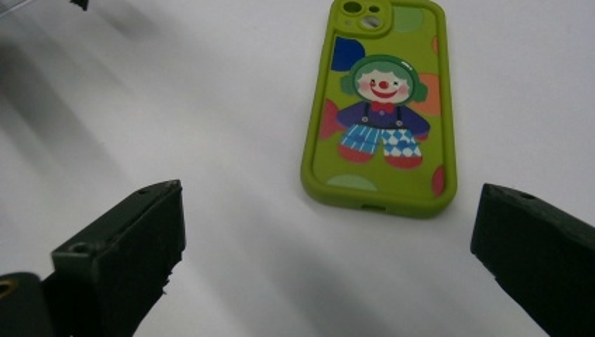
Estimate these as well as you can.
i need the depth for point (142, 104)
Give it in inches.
7.5 in
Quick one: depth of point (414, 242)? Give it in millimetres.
143 mm
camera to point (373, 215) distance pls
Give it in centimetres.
15.0 cm
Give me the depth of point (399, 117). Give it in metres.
0.162 m
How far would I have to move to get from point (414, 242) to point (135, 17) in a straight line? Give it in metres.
0.247 m
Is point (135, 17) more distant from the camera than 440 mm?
Nope
